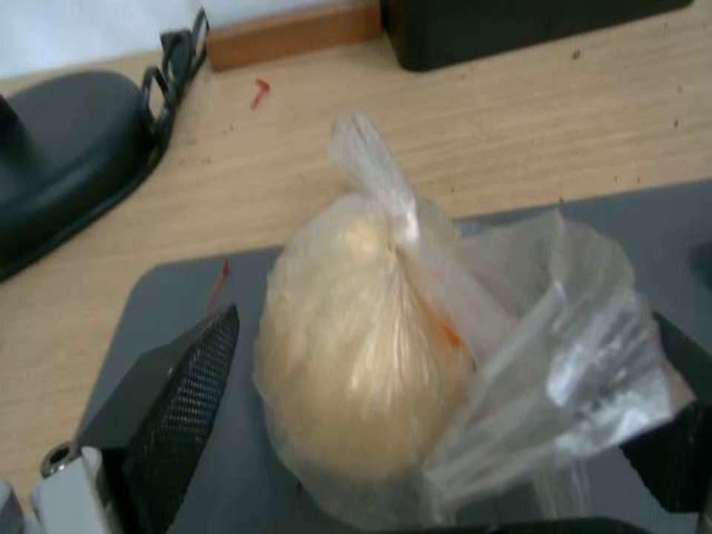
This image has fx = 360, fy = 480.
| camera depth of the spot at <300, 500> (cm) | 13 |
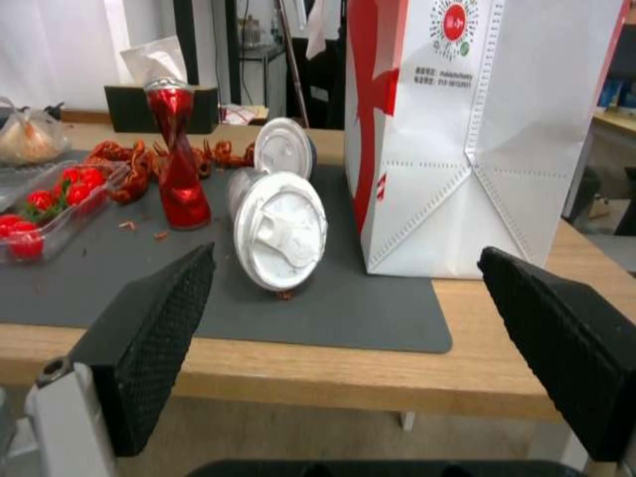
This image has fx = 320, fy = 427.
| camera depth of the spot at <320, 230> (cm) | 31 |
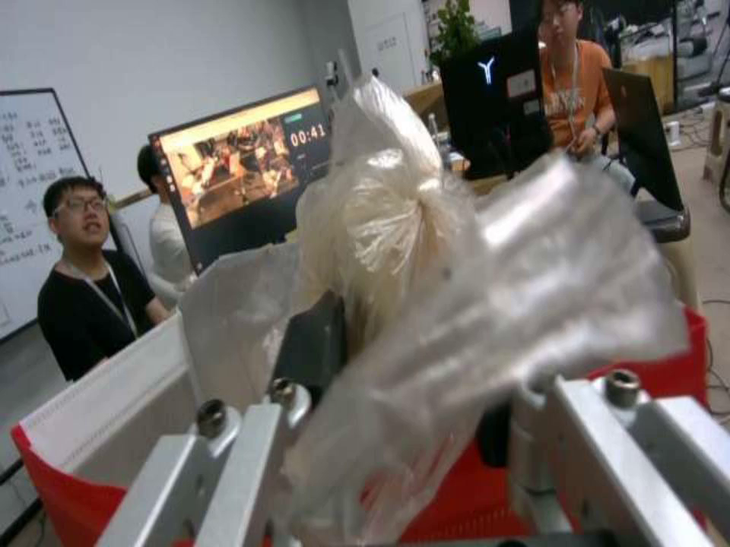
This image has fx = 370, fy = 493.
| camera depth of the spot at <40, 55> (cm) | 213 |
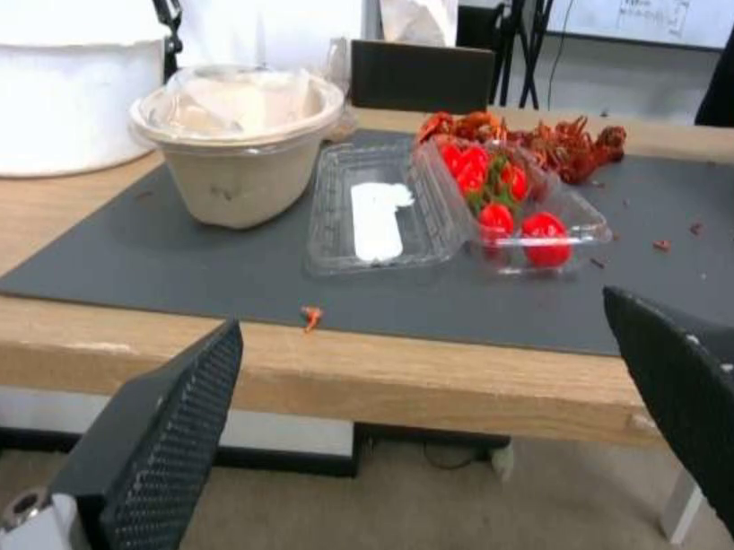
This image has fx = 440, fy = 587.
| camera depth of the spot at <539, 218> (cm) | 30 |
